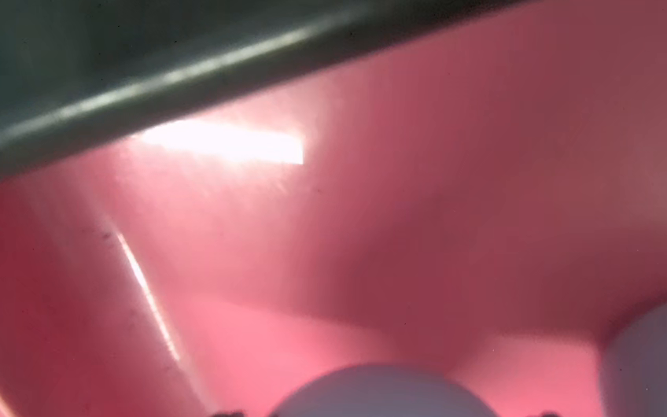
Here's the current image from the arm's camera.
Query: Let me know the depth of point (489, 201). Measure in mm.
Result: 105 mm
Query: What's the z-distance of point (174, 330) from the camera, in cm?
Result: 13.0 cm
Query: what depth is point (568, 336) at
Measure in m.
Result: 0.115 m
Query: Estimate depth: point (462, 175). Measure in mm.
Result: 104 mm
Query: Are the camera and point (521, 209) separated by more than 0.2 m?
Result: nope
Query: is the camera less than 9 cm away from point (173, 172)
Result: nope
